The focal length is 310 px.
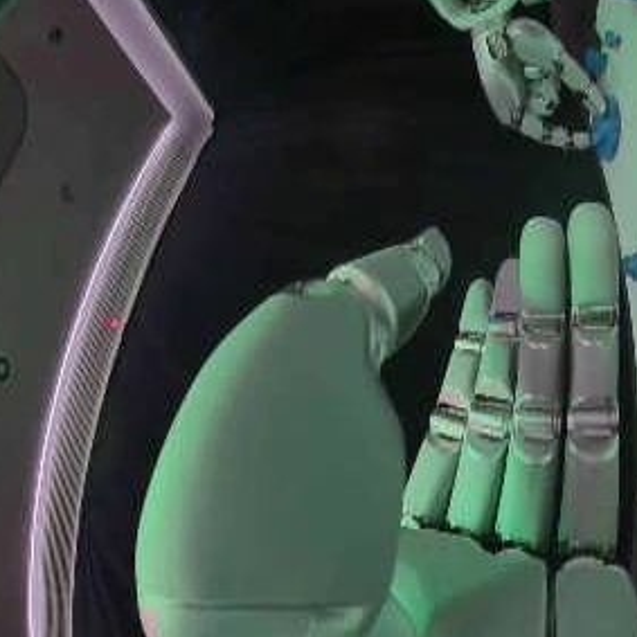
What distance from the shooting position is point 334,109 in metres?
1.112

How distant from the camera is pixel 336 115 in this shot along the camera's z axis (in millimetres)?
1087

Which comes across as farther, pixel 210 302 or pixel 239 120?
pixel 239 120

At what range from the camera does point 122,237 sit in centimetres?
132.2

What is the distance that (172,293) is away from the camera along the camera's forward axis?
1.200 m

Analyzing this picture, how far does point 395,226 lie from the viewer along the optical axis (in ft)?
2.539

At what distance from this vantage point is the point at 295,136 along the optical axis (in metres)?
1.167

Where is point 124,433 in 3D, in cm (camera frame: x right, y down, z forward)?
(-78.4, 34.0, 107.5)

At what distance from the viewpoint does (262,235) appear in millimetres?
1030

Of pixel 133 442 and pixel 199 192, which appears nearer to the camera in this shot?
pixel 133 442

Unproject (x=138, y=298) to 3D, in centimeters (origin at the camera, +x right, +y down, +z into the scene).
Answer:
(-85.9, -8.6, 134.8)

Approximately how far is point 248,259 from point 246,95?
102.6 cm

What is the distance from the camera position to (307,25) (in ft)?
3.789

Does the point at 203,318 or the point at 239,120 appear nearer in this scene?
the point at 203,318

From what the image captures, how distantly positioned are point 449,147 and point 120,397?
143.7cm

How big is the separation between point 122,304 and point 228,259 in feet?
1.997

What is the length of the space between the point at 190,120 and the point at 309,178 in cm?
113.6

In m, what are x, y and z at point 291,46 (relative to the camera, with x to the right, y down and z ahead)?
(-0.175, -1.030, 1.262)

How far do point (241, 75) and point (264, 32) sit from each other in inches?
10.69

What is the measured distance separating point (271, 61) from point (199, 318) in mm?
1082

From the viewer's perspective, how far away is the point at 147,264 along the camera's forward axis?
1384 mm
